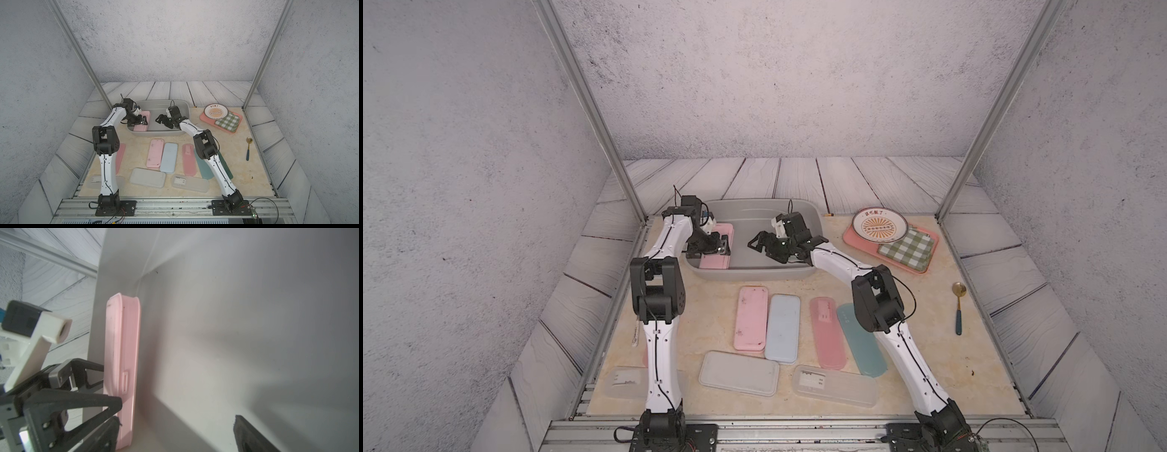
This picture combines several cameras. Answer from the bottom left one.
Determine the displacement, expressed in the gripper frame, that brings the fingertips to the case at [124, 344].
=> 0.061 metres to the left, 0.026 metres up, 0.065 metres forward.
